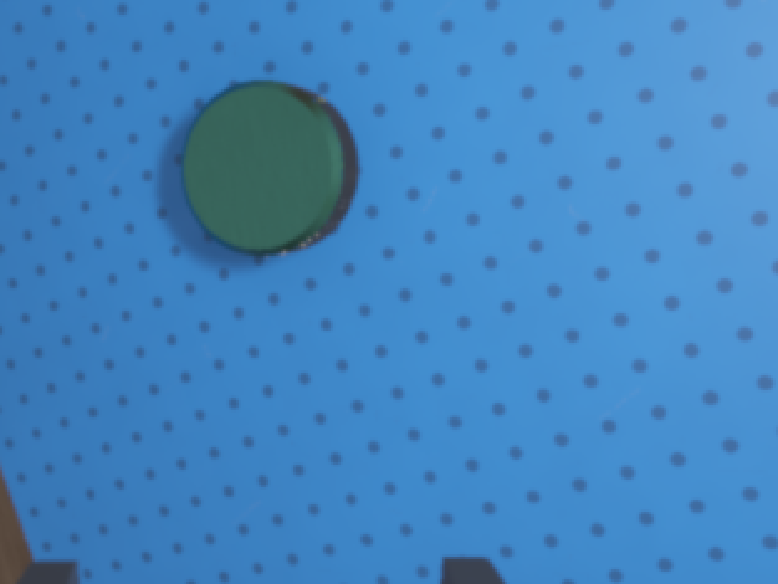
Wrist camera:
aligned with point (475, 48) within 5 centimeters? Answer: No.
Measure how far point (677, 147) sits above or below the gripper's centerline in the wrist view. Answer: Up 1.7 centimeters.
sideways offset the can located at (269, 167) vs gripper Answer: Right 0.5 centimeters.
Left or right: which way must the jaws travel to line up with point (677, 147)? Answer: Right.
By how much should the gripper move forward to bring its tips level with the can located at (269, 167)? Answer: About 29.3 centimeters.
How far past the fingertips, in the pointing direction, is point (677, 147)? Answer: About 25.7 centimeters.
